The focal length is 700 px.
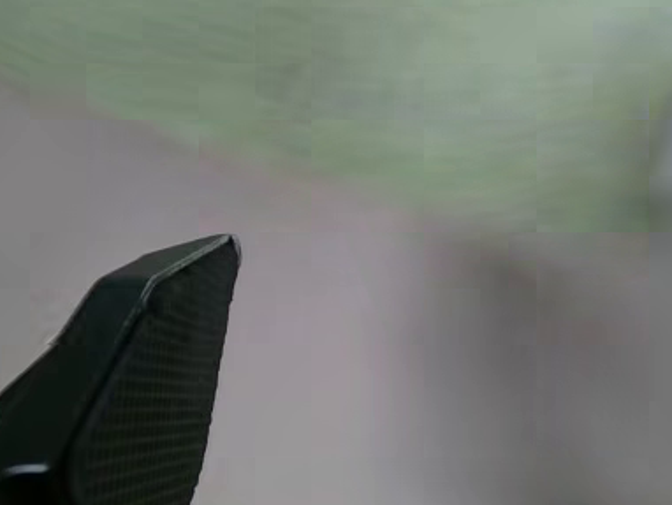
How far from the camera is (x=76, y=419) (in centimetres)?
6.1

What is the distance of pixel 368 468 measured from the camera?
129mm

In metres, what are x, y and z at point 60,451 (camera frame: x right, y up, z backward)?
(-0.022, -0.016, -0.059)

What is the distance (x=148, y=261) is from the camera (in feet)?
0.278

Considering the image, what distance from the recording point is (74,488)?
59mm

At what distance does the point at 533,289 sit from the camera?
0.451ft

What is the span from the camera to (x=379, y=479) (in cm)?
12.7

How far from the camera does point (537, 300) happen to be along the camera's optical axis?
0.445 feet

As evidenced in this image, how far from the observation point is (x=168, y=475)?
77mm

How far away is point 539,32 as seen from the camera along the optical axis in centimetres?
17.8
